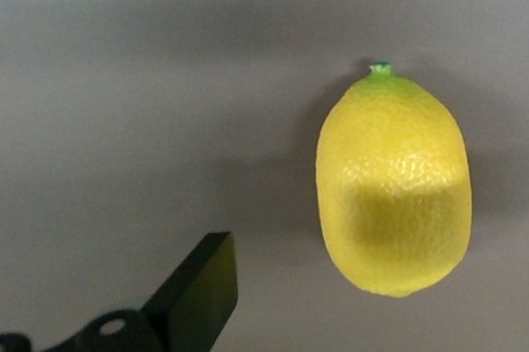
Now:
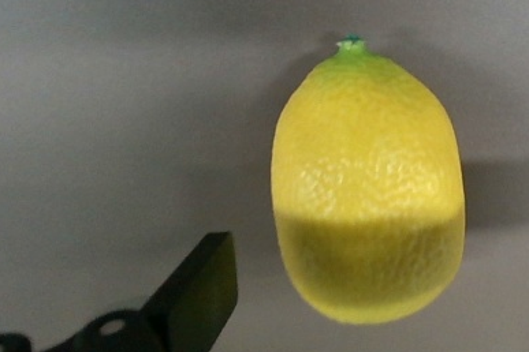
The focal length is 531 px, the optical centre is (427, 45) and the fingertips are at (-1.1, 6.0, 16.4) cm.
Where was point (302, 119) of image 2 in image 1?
[344, 126]
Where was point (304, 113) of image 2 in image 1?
[345, 122]
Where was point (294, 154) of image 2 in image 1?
[338, 153]
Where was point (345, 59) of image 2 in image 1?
[376, 79]
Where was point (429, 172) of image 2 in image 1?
[444, 169]
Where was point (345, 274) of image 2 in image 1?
[377, 248]
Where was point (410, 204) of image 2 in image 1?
[429, 193]
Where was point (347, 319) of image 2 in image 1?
[377, 290]
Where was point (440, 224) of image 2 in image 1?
[453, 210]
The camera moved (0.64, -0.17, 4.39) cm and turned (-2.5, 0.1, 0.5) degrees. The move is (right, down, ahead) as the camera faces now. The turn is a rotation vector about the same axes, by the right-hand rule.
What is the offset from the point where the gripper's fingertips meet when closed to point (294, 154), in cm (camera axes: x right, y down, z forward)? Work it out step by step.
In image 1: (338, 153)
Lens distortion: small
Corrected for the turn = (338, 153) rotated by (2.5, -0.1, -0.5) degrees = (339, 130)
Disparity in x = 339 - 294 = 45 px
Pixels from centre = 339 - 427 = -88 px
Depth = (focal length × move right - pixels from centre × move ahead) / disparity = (531 × 0.64 - (-88) × 4.39) / 45 = (339.84 - (-386.32)) / 45 = 726.16 / 45 = 16.1 cm
Right of the camera = (x - centre x) × depth / focal length = (294 - 427) × 16.1 / 531 = -4.0 cm
Down from the camera = (y - centre y) × depth / focal length = (154 - 45) × 16.1 / 531 = 3.3 cm
From the fingertips = (right, down, depth) - fingertips = (-4.0, 3.3, 16.1) - (-1.1, 6.0, 16.4) = (-2.9, -2.7, -0.3) cm
Between the fingers? no
